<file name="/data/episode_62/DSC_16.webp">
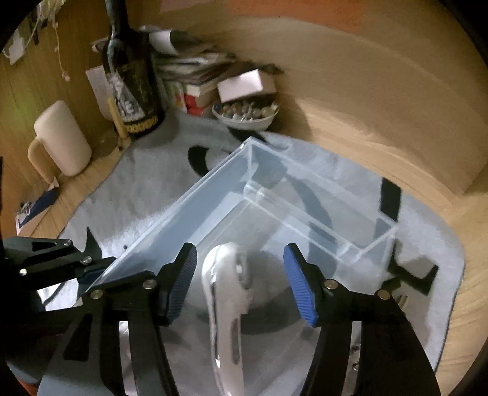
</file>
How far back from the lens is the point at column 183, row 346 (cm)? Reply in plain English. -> From the lens, the point at column 183, row 346 is about 13.3 centimetres away.
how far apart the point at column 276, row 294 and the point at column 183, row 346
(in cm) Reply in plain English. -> The point at column 276, row 294 and the point at column 183, row 346 sit about 10.4 centimetres from each other.
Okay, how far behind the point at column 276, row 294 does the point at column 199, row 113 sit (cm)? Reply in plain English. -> How much farther the point at column 199, row 113 is than the point at column 276, row 294 from the camera: 11.6 centimetres.
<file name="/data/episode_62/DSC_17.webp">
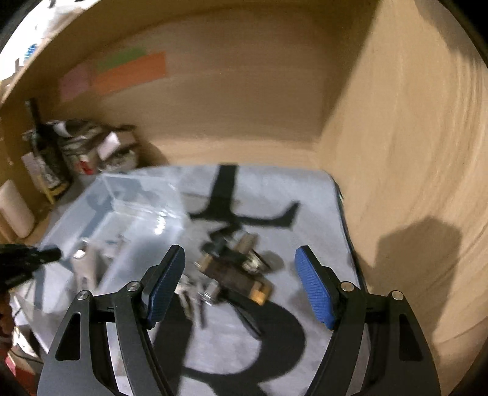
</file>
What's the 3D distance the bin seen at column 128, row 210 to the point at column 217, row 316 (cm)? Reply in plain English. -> The estimated distance from the point at column 217, row 316 to the bin seen at column 128, row 210 is 23.5 centimetres.
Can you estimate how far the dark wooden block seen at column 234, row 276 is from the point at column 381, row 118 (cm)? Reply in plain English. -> In the real scene, the point at column 381, row 118 and the dark wooden block seen at column 234, row 276 are separated by 23.3 centimetres, point to point.
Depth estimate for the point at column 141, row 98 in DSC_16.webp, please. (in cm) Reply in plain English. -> The estimated depth of the point at column 141, row 98 in DSC_16.webp from the camera is 21.8 centimetres.
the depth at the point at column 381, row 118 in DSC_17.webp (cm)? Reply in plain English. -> From where the picture was taken, the point at column 381, row 118 in DSC_17.webp is about 14.2 centimetres away.
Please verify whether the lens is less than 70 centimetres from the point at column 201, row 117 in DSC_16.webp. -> Yes
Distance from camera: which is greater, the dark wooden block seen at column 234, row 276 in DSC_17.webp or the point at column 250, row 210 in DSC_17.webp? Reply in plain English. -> Of the dark wooden block seen at column 234, row 276 in DSC_17.webp and the point at column 250, row 210 in DSC_17.webp, the one with the larger depth is the point at column 250, row 210 in DSC_17.webp.
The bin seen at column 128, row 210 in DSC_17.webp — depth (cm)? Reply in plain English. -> The bin seen at column 128, row 210 in DSC_17.webp appears at a camera distance of 29.0 centimetres.
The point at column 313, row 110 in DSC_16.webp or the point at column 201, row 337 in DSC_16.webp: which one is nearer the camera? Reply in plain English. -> Of the point at column 313, row 110 in DSC_16.webp and the point at column 201, row 337 in DSC_16.webp, nearest the camera position is the point at column 201, row 337 in DSC_16.webp.
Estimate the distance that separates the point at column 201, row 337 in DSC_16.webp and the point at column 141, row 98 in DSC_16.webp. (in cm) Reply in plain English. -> The point at column 201, row 337 in DSC_16.webp and the point at column 141, row 98 in DSC_16.webp are 30.6 centimetres apart.
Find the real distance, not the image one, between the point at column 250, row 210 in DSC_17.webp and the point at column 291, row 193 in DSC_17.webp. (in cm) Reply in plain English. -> The distance of the point at column 250, row 210 in DSC_17.webp from the point at column 291, row 193 in DSC_17.webp is about 7.5 centimetres.
